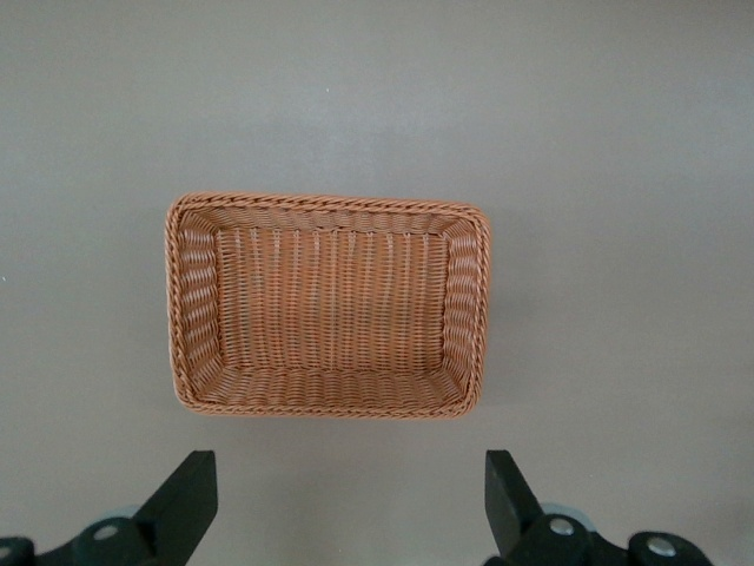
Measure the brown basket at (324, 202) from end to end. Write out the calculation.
Real span ≈ 34.0 cm
Edge pixels: (169, 302), (487, 310)
Span in pixels = √((487 − 169)² + (310 − 302)²) = 318 px
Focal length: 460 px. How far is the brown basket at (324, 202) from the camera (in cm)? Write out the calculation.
Depth = focal length × real span / span in pixels = 460 × 34.0 / 318 = 49.2 cm
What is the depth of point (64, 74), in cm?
49.5
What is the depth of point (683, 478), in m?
0.62
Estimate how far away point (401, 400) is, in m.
0.53
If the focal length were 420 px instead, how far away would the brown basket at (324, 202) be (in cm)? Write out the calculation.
Depth = focal length × real span / span in pixels = 420 × 34.0 / 318 = 44.9 cm
